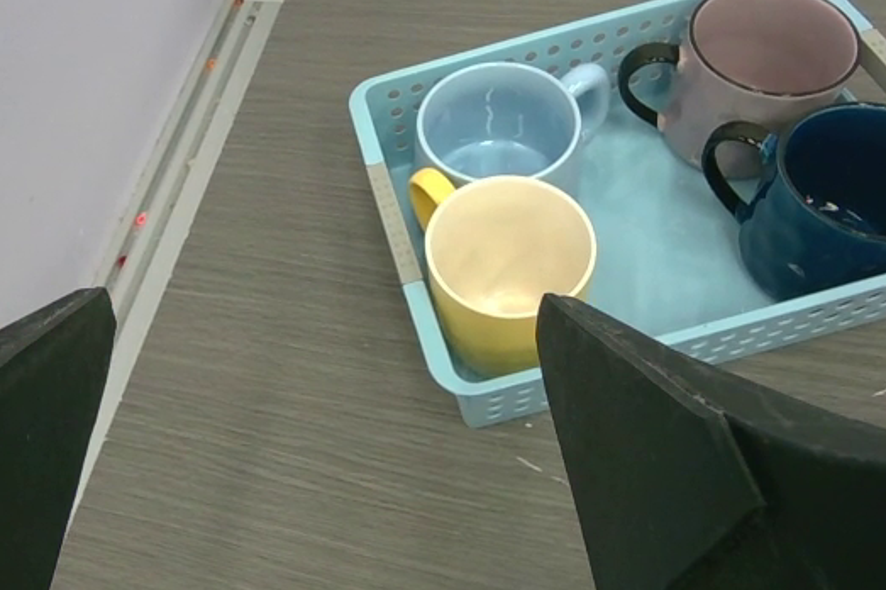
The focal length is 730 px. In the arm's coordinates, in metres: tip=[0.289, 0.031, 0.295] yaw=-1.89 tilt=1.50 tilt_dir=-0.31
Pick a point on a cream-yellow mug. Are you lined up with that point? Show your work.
Cream-yellow mug: pixel (507, 260)
Spot straight below the gripper: (412, 573)
Error right in the image ≈ 0.061 m
Error up in the image ≈ 0.119 m
Image right, in the arm's axes = (cos(yaw), sin(yaw)) = (cos(-1.89), sin(-1.89)) = (-0.314, -0.949)
Image up, in the arm's axes = (-sin(yaw), cos(yaw)) = (0.949, -0.314)
Move = error right * image right + error up * image up = 0.061 * (-0.314, -0.949) + 0.119 * (0.949, -0.314) = (0.094, -0.095) m
Target = tip + move = (0.289, 0.031) + (0.094, -0.095) = (0.383, -0.064) m
Distance to move = sqrt(0.094^2 + (-0.095)^2) = 0.134 m
Lined up (within 0.02 m)? 0.134 >= 0.02, so no
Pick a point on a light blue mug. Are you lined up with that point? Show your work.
Light blue mug: pixel (498, 124)
Spot straight below the gripper: (412, 573)
Error right in the image ≈ 0.073 m
Error up in the image ≈ 0.240 m
Image right, in the arm's axes = (cos(yaw), sin(yaw)) = (cos(-1.89), sin(-1.89)) = (-0.314, -0.949)
Image up, in the arm's axes = (-sin(yaw), cos(yaw)) = (0.949, -0.314)
Move = error right * image right + error up * image up = 0.073 * (-0.314, -0.949) + 0.240 * (0.949, -0.314) = (0.205, -0.145) m
Target = tip + move = (0.289, 0.031) + (0.205, -0.145) = (0.494, -0.114) m
Distance to move = sqrt(0.205^2 + (-0.145)^2) = 0.251 m
Lined up (within 0.02 m)? 0.251 >= 0.02, so no
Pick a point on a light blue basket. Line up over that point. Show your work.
Light blue basket: pixel (803, 319)
Spot straight below the gripper: (412, 573)
Error right in the image ≈ 0.205 m
Error up in the image ≈ 0.098 m
Image right, in the arm's axes = (cos(yaw), sin(yaw)) = (cos(-1.89), sin(-1.89)) = (-0.314, -0.949)
Image up, in the arm's axes = (-sin(yaw), cos(yaw)) = (0.949, -0.314)
Move = error right * image right + error up * image up = 0.205 * (-0.314, -0.949) + 0.098 * (0.949, -0.314) = (0.029, -0.225) m
Target = tip + move = (0.289, 0.031) + (0.029, -0.225) = (0.318, -0.194) m
Distance to move = sqrt(0.029^2 + (-0.225)^2) = 0.227 m
Lined up before the move (within 0.02 m)? 0.227 >= 0.02, so no
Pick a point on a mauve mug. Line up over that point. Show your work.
Mauve mug: pixel (761, 56)
Spot straight below the gripper: (412, 573)
Error right in the image ≈ 0.221 m
Error up in the image ≈ 0.243 m
Image right, in the arm's axes = (cos(yaw), sin(yaw)) = (cos(-1.89), sin(-1.89)) = (-0.314, -0.949)
Image up, in the arm's axes = (-sin(yaw), cos(yaw)) = (0.949, -0.314)
Move = error right * image right + error up * image up = 0.221 * (-0.314, -0.949) + 0.243 * (0.949, -0.314) = (0.161, -0.286) m
Target = tip + move = (0.289, 0.031) + (0.161, -0.286) = (0.450, -0.255) m
Distance to move = sqrt(0.161^2 + (-0.286)^2) = 0.328 m
Lined up before the move (within 0.02 m)? 0.328 >= 0.02, so no
